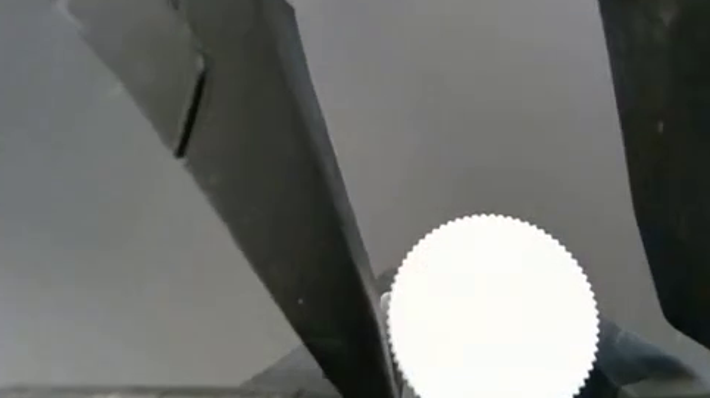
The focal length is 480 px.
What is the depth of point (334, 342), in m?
0.06
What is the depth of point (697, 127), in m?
0.06
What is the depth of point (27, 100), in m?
0.30
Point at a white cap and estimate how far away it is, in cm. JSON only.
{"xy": [494, 325], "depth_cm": 6.4}
